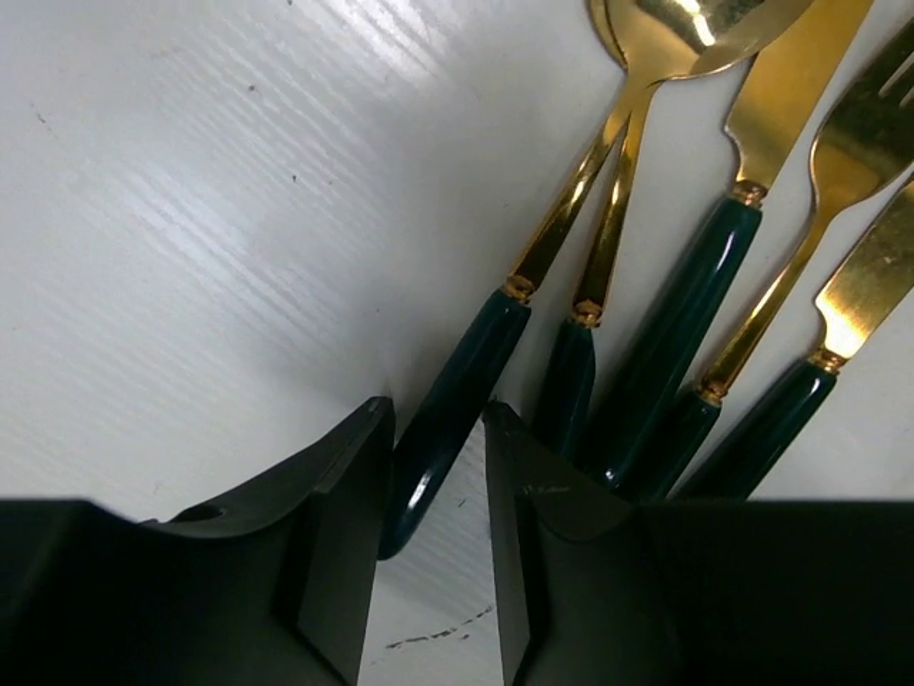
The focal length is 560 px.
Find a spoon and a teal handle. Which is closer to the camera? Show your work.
Spoon: pixel (671, 39), depth ≈ 11.5 cm
Teal handle: pixel (763, 435), depth ≈ 14.6 cm
Depths: 11.5 < 14.6
Answer: spoon
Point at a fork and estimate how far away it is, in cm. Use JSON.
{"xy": [864, 142], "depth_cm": 12.2}
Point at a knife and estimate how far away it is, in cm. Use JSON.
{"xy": [791, 72], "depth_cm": 11.6}
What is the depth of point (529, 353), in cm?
14.4
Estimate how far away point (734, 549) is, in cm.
3.2
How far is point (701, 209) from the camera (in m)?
0.130
